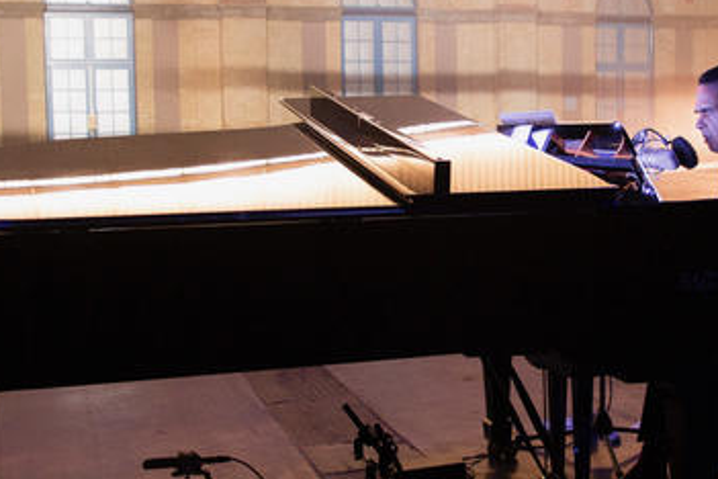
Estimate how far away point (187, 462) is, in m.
2.672
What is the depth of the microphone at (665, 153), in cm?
341.0
